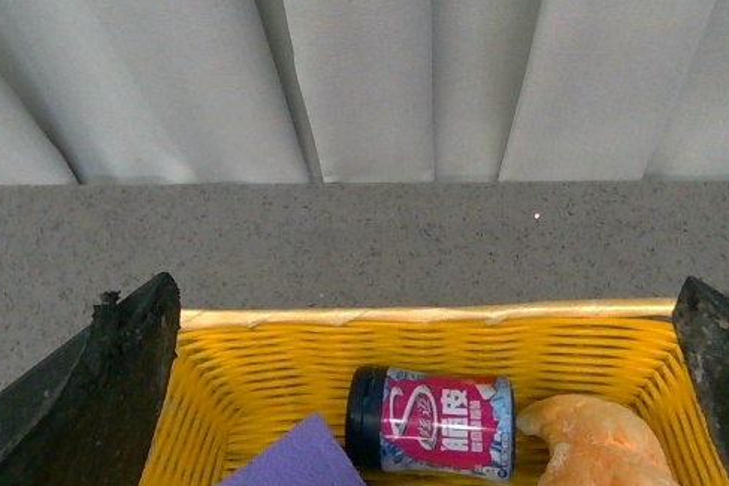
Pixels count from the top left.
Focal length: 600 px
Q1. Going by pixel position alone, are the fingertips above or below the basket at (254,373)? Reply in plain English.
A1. In the picture, the fingertips are above the basket at (254,373).

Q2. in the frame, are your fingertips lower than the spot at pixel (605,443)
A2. No.

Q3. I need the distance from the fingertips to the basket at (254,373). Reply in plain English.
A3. That's about 24.2 cm.

